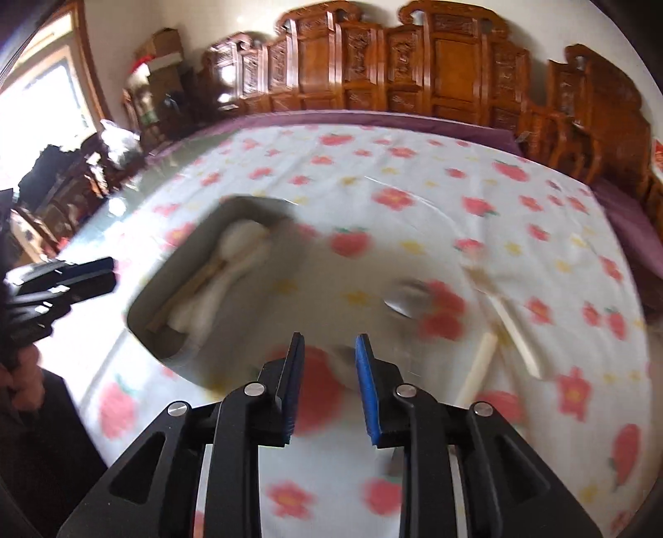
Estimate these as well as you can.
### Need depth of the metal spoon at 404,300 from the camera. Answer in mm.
222 mm.

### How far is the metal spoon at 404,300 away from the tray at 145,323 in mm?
272 mm.

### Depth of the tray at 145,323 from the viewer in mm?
225 mm.

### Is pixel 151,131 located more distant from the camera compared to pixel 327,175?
Yes.

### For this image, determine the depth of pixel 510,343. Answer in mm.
186 mm.

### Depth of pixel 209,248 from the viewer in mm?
295 mm.

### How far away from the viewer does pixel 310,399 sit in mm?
187 mm.

